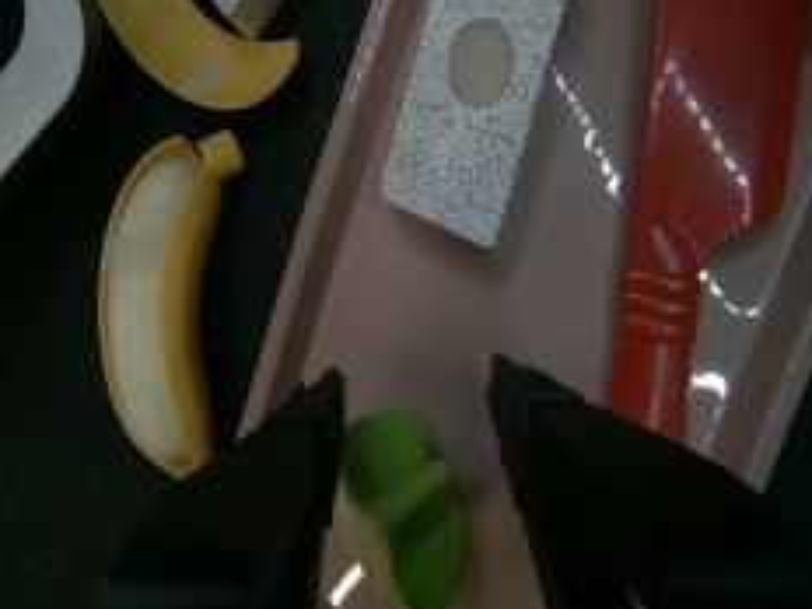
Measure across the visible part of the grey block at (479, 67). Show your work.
Real span ~ 3.6 cm
Edge pixels: (418, 50), (539, 84)
Span in pixels = sqrt((539 - 418)**2 + (84 - 50)**2) = 126 px
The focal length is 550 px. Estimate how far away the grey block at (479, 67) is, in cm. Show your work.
Depth = focal length * real span / span in pixels = 550 * 3.6 / 126 = 15.7 cm
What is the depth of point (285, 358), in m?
0.186
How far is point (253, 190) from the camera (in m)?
0.194
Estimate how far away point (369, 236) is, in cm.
18.5
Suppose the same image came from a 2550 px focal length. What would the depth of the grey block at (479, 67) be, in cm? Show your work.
Depth = focal length * real span / span in pixels = 2550 * 3.6 / 126 = 72.9 cm
